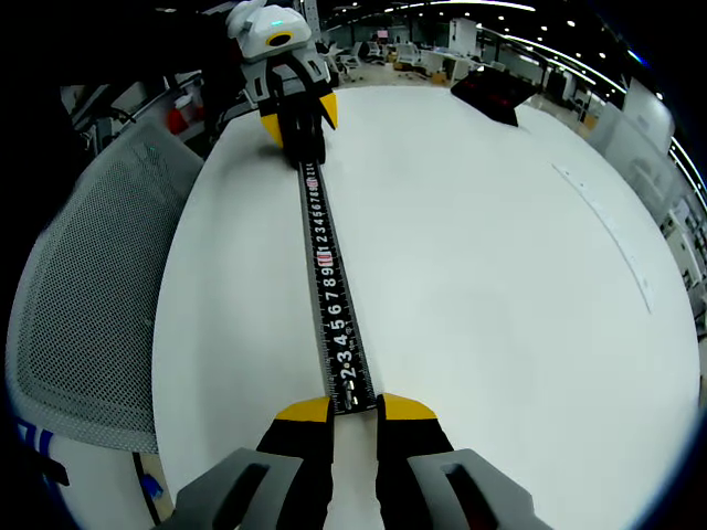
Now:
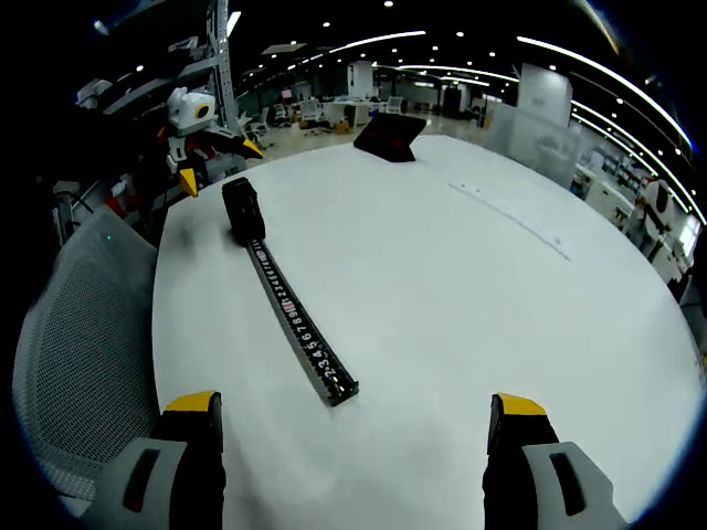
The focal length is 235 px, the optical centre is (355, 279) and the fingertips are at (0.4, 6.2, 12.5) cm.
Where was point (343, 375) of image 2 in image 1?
[364, 384]
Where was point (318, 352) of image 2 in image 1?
[343, 338]
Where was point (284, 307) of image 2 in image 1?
[319, 258]
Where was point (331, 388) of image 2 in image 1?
[342, 396]
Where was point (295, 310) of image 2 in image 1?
[332, 267]
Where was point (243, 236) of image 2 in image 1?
[296, 158]
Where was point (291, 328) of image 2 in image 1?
[318, 290]
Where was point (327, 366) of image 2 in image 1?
[348, 361]
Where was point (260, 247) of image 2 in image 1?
[313, 173]
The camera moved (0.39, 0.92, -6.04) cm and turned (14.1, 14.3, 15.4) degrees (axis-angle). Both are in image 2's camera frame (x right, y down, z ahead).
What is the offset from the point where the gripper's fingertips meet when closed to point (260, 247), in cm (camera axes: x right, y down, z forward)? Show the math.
In image 1: (313, 173)
Lens distortion: too large to triangulate
Depth ≈ 28.4 cm
Right of the camera ≈ -12.3 cm
Down from the camera ≈ -4.1 cm
Offset = (right, down, depth) - fingertips = (-12.3, -4.1, 28.4) - (0.4, 6.2, 12.5) = (-12.7, -10.3, 15.9) cm
Between the fingers? no
